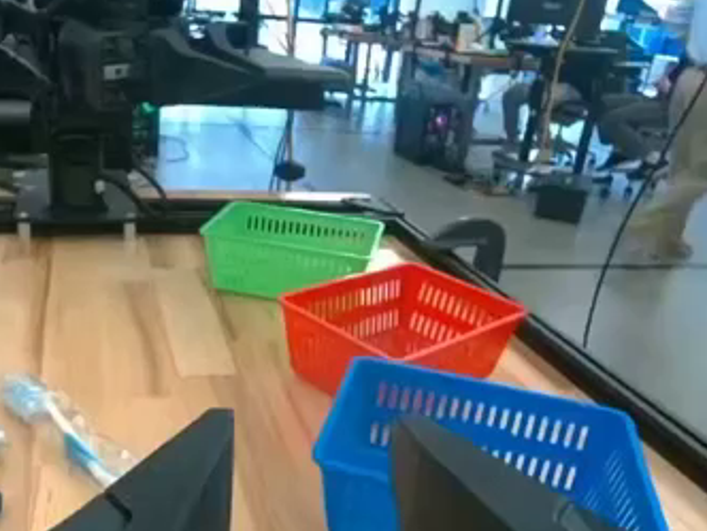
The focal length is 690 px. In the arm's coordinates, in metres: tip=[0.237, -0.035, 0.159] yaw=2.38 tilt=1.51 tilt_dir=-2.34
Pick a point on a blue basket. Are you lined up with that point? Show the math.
Blue basket: pixel (563, 440)
Where the gripper would land if lowered straight down: below the image
Offset right in the image ≈ 0.164 m
Offset up in the image ≈ 0.222 m
Image right, in the arm's axes = (cos(yaw), sin(yaw)) = (cos(2.38), sin(2.38)) = (-0.724, 0.690)
Image up, in the arm's axes = (-sin(yaw), cos(yaw)) = (-0.690, -0.724)
Move = offset right × image right + offset up × image up = 0.164 × (-0.724, 0.690) + 0.222 × (-0.690, -0.724) = (-0.272, -0.048) m
New position = tip + move = (0.237, -0.035) + (-0.272, -0.048) = (-0.035, -0.083) m
Length of the move = √((-0.272)² + (-0.048)²) = 0.276 m
Lined up (within 0.02 m)? 0.276 ≥ 0.02, so no
